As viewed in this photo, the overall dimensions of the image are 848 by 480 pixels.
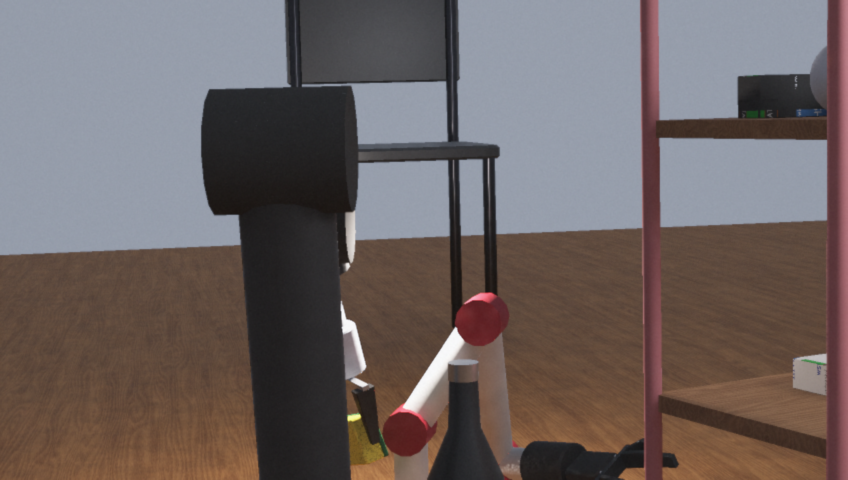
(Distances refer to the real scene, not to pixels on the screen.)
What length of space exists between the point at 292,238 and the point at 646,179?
34.9cm

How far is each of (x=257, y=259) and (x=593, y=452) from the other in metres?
0.78

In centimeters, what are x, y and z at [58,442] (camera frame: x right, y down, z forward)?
(-61.6, 34.1, 236.2)

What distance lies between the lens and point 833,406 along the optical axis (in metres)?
1.11

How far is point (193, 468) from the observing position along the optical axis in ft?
7.11

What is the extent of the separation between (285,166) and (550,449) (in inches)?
32.49

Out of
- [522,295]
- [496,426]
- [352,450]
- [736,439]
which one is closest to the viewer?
[352,450]

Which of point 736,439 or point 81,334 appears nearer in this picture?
point 736,439

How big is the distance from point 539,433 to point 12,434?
0.91 metres

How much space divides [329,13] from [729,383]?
2.17 meters

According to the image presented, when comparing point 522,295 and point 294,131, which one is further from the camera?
point 522,295

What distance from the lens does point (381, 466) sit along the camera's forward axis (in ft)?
7.06

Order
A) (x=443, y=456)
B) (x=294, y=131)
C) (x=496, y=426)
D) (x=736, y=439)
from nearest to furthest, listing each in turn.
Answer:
(x=294, y=131) < (x=443, y=456) < (x=496, y=426) < (x=736, y=439)

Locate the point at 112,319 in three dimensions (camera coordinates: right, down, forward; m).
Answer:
(-0.835, 0.213, 3.759)

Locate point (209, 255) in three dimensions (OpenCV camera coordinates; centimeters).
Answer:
(-82.1, 5.9, 536.6)

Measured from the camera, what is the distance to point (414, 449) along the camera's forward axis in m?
1.75

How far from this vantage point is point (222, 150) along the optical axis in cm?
112.3

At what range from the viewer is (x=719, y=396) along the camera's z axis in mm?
1303

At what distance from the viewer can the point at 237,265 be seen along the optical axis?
16.387ft

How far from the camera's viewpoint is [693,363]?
115.18 inches

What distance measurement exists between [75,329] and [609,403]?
5.301ft

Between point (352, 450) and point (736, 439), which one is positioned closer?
point (352, 450)

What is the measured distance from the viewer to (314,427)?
1.21 m
